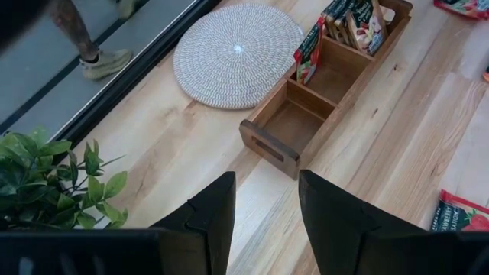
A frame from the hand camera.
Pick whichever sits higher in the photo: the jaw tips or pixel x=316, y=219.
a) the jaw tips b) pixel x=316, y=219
a) the jaw tips
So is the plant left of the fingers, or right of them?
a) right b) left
b) left
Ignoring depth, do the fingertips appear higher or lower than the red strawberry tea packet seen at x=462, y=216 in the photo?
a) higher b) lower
a) higher
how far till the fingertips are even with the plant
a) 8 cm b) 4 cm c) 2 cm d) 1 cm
a) 8 cm
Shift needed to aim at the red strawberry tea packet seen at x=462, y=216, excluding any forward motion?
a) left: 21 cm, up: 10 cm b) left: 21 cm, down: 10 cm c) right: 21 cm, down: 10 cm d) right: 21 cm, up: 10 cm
c) right: 21 cm, down: 10 cm
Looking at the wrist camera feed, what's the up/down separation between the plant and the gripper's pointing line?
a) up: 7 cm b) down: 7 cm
b) down: 7 cm
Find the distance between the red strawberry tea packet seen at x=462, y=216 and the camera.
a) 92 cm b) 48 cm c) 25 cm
c) 25 cm
